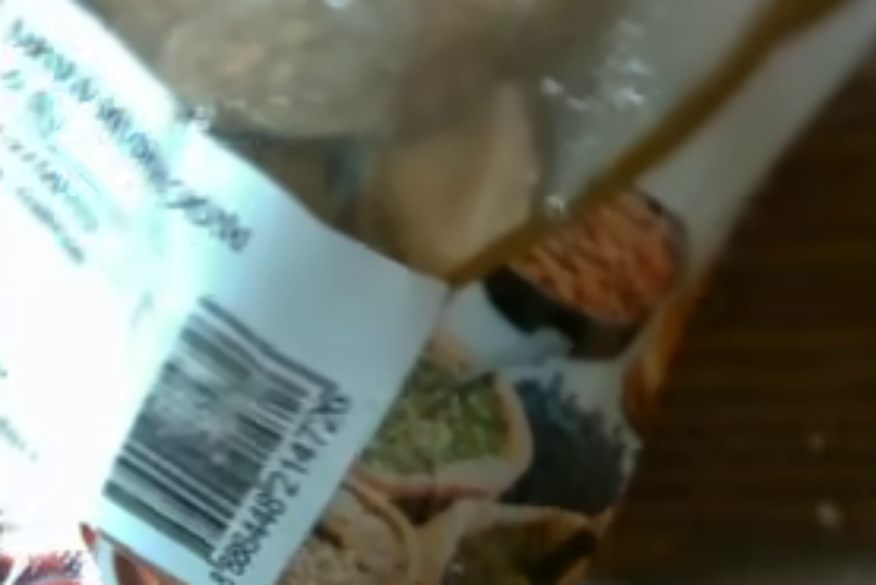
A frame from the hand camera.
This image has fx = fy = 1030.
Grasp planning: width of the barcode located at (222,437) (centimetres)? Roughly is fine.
about 1 cm

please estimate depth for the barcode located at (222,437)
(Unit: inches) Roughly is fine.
about 3 in

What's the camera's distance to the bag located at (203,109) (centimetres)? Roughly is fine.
about 8 cm

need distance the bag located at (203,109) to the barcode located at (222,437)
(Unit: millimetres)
about 26 mm

